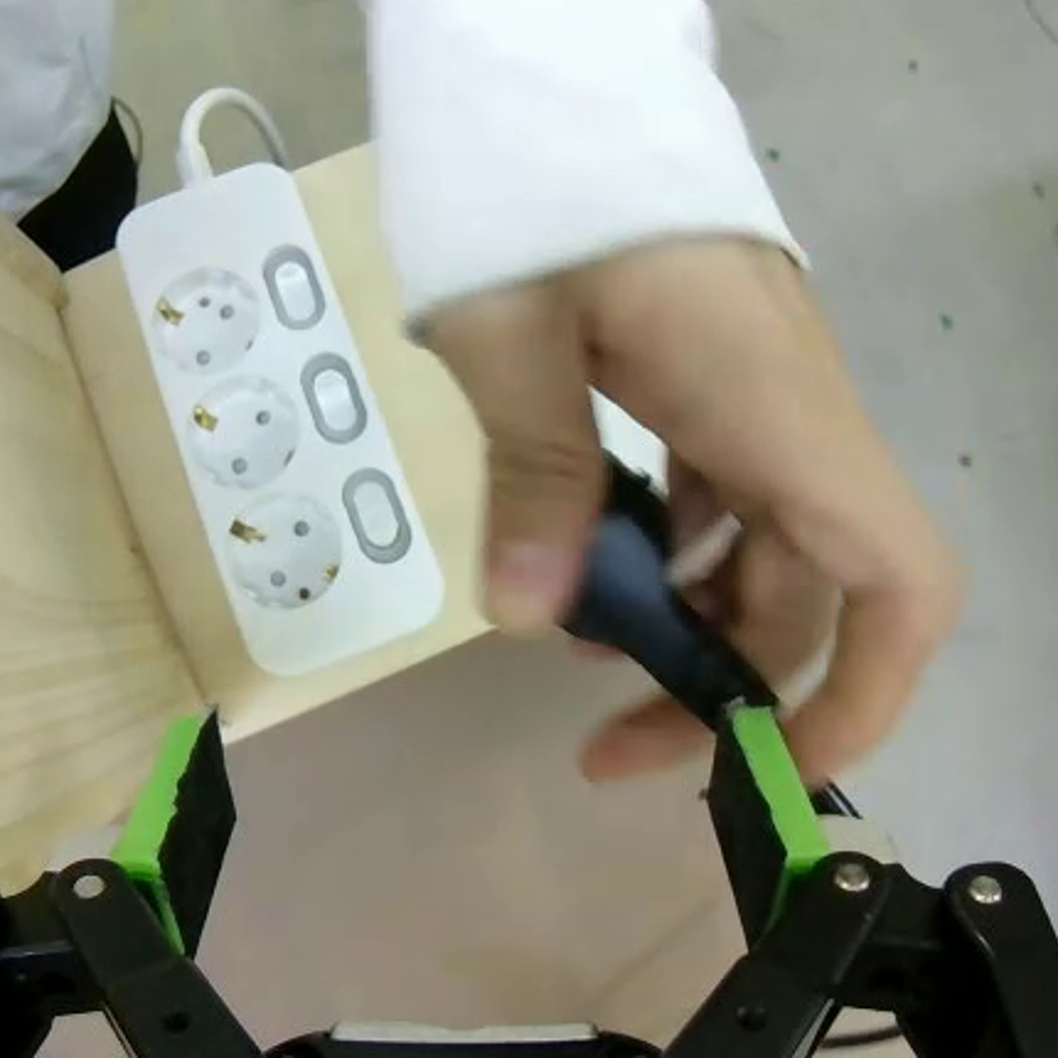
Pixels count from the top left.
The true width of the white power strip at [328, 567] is 6.8 centimetres.
